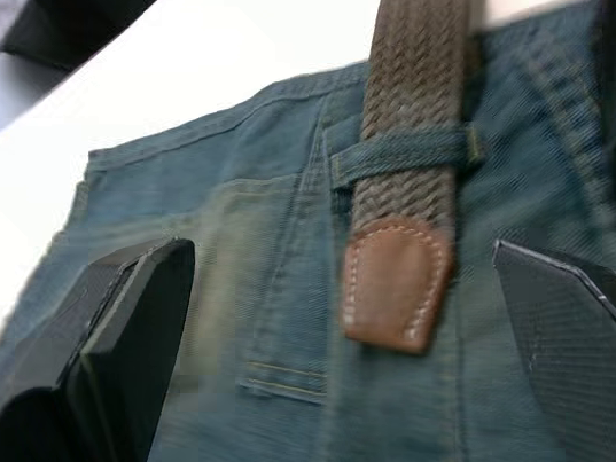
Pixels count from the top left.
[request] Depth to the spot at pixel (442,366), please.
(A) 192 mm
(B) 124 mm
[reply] B
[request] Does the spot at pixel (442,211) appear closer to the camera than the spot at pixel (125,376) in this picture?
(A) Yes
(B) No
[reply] B
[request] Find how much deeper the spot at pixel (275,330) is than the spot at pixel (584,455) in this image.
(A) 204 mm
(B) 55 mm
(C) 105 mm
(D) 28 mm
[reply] C
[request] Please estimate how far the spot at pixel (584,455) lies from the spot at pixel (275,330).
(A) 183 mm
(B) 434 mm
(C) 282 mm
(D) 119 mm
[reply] D
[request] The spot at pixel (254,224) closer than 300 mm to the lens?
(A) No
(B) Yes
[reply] B
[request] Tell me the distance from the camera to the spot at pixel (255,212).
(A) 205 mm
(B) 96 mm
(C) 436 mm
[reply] A
